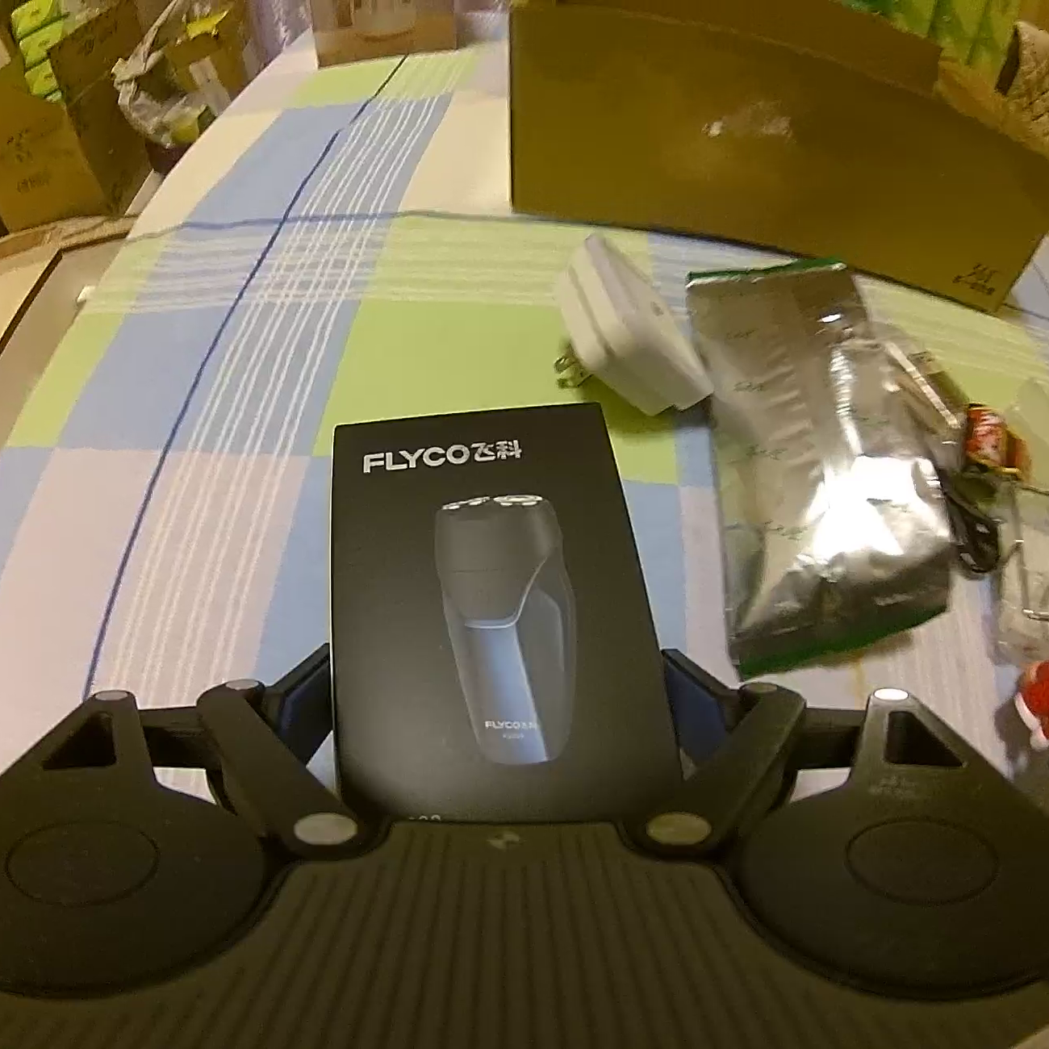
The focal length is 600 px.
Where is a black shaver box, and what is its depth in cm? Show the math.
Position in the image: (499, 664)
Endpoints: (330, 632), (648, 606)
Apparent size = √((648 - 330)² + (632 - 606)²) = 319 px
Physical size ≈ 7.6 cm
Depth = focal length · physical size / apparent size = 600 · 7.6 / 319 = 14.3 cm
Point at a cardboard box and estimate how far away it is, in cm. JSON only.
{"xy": [794, 125], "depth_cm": 23.0}
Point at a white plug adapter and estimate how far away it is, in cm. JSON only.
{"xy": [628, 340], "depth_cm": 20.1}
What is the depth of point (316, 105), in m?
0.399
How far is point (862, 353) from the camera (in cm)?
20.2
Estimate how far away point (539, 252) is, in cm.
30.2
